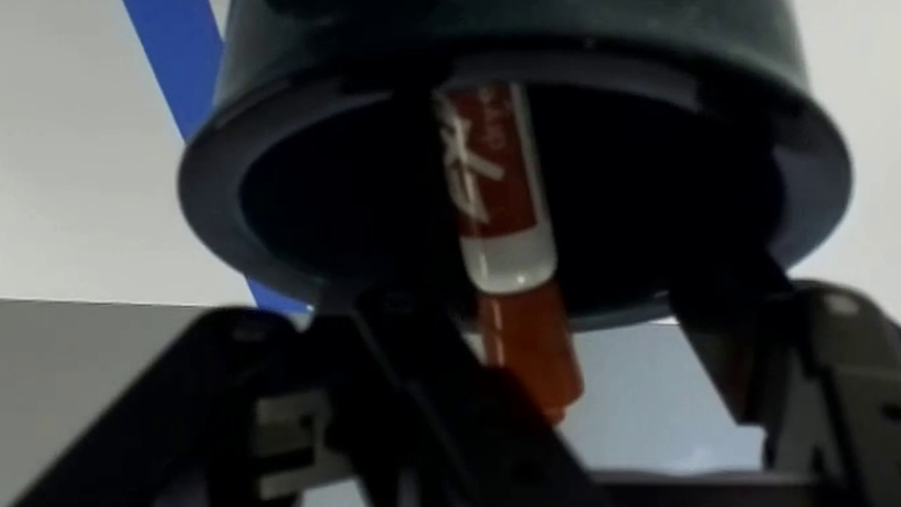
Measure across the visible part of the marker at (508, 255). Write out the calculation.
Physical size ≈ 1.6 cm
Opposite edges: (465, 264), (554, 246)
Size in pixels = √((554 − 465)² + (264 − 246)²) = 91 px
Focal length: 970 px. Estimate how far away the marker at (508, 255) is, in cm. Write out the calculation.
Depth = focal length × physical size ÷ size in pixels = 970 × 1.6 ÷ 91 = 17.1 cm
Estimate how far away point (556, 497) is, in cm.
8.4
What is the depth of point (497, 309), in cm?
17.4
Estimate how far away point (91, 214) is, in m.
0.372
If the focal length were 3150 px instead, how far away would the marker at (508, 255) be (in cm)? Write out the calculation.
Depth = focal length × physical size ÷ size in pixels = 3150 × 1.6 ÷ 91 = 55.4 cm
